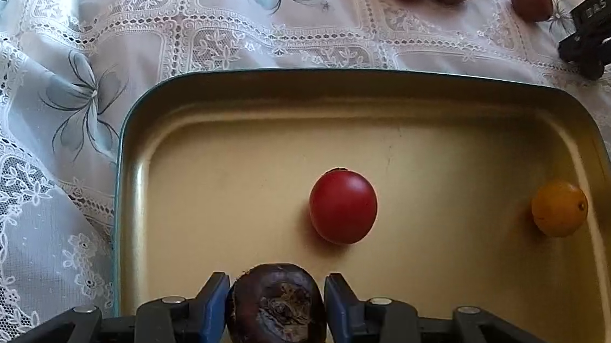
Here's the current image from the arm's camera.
Estimate how far from the lens the small orange fruit located at <559, 208> is. Give it in cm. Answer in a sentence.
=> Its depth is about 20.5 cm.
How wide must the gripper open to fit around the red tomato located at <342, 206> in cm? Tell me briefly.
=> Roughly 3.5 cm.
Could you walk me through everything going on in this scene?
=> A gold-coloured tray sits on a white lace tablecloth decorated with flowers. A round red item that looks like a tomato and a small orange fruit lie in the tray, while a gripper holds a dark brown round object at the bottom of the view. A few more dark items are partly visible along the top edge.
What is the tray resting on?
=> A white lacy tablecloth
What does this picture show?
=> A gripper holds a dark brown round object over a gold tray that has a red, tomato-like item and a small orange fruit in it.
Which object lies further away from the lens, the gold tray located at <189, 137> or the red tomato located at <342, 206>? Tell me briefly.
=> Farther: the gold tray
